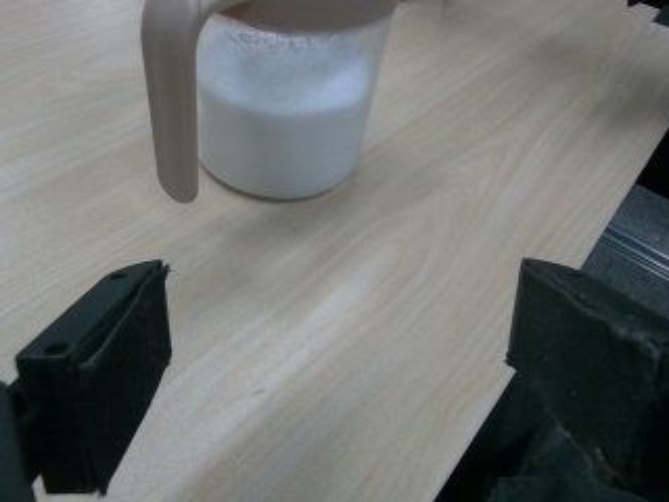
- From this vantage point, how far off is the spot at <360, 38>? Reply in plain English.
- Estimated at 0.152 m.
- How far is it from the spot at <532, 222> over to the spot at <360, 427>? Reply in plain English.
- Roughly 0.130 m in a straight line.
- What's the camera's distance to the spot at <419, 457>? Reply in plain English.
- 0.138 m.
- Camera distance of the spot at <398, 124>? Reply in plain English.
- Its depth is about 0.250 m.
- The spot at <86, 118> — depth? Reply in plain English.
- 0.218 m.
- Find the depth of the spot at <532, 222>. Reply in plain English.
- 0.214 m from the camera.
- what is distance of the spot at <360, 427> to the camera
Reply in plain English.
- Depth: 0.140 m.
